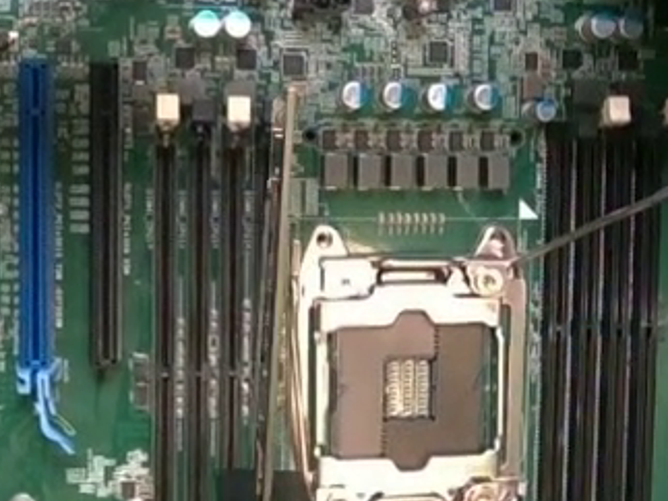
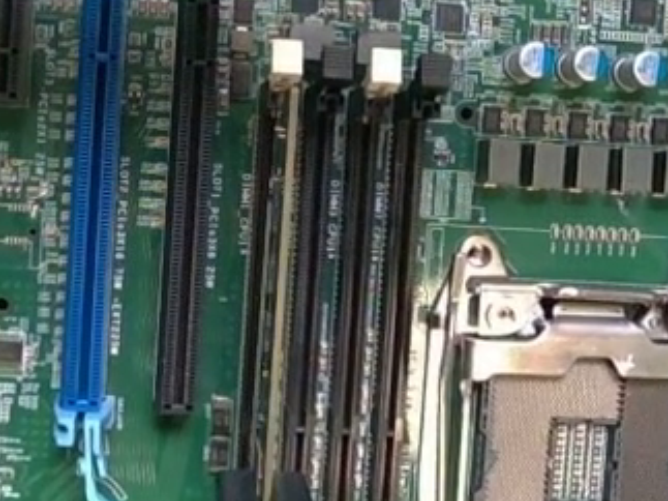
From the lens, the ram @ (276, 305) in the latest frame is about 184 millimetres away.
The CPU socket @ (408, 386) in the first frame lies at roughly 270 millimetres from the camera.
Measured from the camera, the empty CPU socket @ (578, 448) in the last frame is 206 millimetres away.
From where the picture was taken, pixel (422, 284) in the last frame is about 195 millimetres away.
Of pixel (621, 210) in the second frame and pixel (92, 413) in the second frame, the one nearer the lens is pixel (92, 413) in the second frame.
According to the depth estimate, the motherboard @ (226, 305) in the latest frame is 185 millimetres from the camera.
